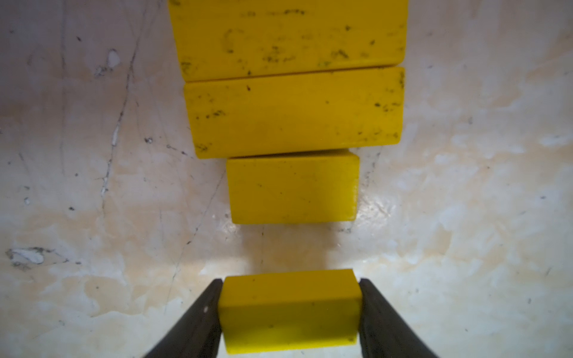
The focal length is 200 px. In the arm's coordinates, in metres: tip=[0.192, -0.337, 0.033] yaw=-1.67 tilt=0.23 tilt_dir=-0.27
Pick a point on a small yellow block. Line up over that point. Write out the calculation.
Small yellow block: at (288, 312)
Spot straight below the gripper: (289, 291)
Gap right in the picture ≈ -0.001 m
Gap up in the picture ≈ 0.002 m
Picture right, in the arm's axes = (cos(yaw), sin(yaw)) = (cos(-1.67), sin(-1.67)) = (-0.099, -0.995)
Picture up, in the arm's axes = (-sin(yaw), cos(yaw)) = (0.995, -0.099)
Move = gap right · picture right + gap up · picture up = -0.001 · (-0.099, -0.995) + 0.002 · (0.995, -0.099) = (0.002, 0.001) m
Target = tip + move = (0.192, -0.337) + (0.002, 0.001) = (0.194, -0.336) m
Length of the move = √(0.002² + 0.001²) = 0.002 m
Lined up already (within 0.02 m)? 0.002 < 0.02, so yes
